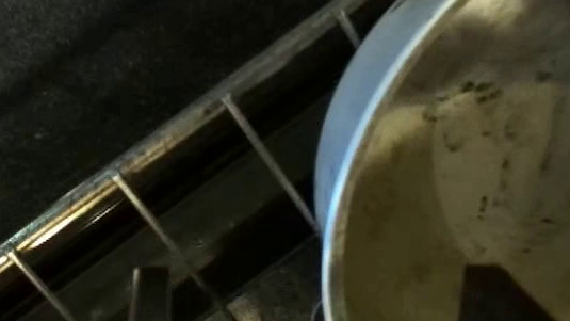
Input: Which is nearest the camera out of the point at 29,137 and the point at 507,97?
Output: the point at 507,97
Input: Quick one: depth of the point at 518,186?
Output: 0.238 m
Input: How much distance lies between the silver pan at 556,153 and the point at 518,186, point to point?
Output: 0.014 m
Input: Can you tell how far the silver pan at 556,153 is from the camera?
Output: 0.238 m
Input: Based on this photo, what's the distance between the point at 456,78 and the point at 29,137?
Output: 0.239 m
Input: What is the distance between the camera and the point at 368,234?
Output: 0.228 m
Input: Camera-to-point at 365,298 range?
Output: 0.228 m
